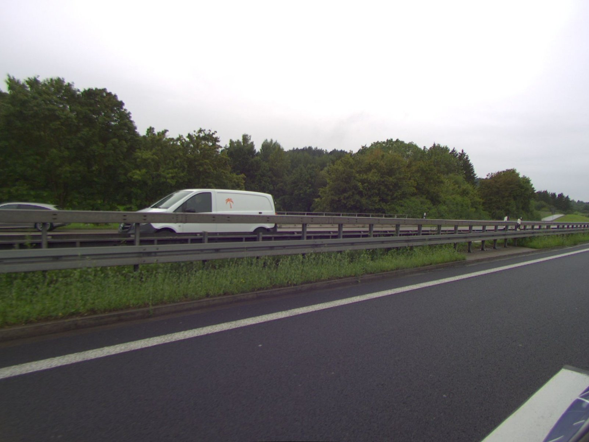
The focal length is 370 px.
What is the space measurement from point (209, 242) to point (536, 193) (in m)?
82.1

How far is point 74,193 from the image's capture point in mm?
29830

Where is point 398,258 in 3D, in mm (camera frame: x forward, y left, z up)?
(10654, -3036, -1036)

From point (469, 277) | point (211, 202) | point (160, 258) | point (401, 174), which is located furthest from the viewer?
point (401, 174)

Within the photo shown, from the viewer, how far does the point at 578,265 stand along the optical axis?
11774mm

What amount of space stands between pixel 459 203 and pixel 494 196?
2239cm

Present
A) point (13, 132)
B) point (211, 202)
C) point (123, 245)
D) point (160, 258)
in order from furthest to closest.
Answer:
point (13, 132) → point (211, 202) → point (160, 258) → point (123, 245)

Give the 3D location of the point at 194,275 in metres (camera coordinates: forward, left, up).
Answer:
(6.82, 1.87, -0.98)

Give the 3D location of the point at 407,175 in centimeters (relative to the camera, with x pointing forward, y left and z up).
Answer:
(4624, -1438, 558)

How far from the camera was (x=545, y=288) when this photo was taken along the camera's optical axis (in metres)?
7.79

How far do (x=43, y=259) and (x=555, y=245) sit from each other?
22360mm

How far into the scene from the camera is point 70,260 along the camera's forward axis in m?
5.55

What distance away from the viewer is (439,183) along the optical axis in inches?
1973

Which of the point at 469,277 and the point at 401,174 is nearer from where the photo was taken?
the point at 469,277

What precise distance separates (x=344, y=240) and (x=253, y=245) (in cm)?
277

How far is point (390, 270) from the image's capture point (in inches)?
384

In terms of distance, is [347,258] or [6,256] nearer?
[6,256]

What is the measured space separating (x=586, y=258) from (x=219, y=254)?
1442 centimetres

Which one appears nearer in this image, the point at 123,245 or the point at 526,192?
the point at 123,245

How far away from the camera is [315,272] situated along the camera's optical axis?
324 inches

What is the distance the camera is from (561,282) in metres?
8.63

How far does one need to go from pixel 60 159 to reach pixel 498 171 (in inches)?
2736

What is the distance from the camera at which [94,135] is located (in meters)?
24.1
